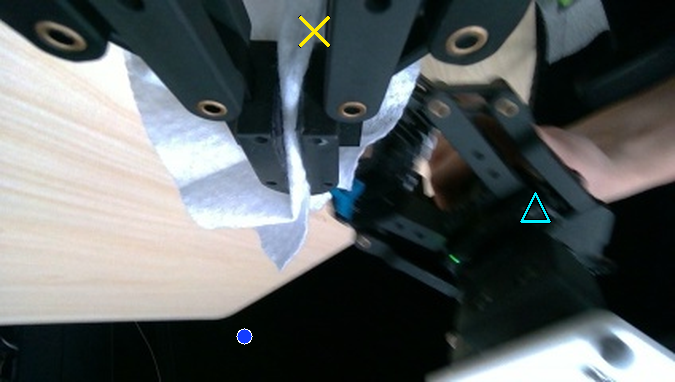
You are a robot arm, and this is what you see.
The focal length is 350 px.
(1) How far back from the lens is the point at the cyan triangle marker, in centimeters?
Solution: Roughly 13.0 centimetres
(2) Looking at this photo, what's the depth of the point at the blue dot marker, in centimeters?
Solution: Roughly 110.7 centimetres
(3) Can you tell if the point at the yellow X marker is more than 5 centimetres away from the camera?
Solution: Yes
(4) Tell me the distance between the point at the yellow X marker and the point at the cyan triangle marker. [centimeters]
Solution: Roughly 10.5 centimetres
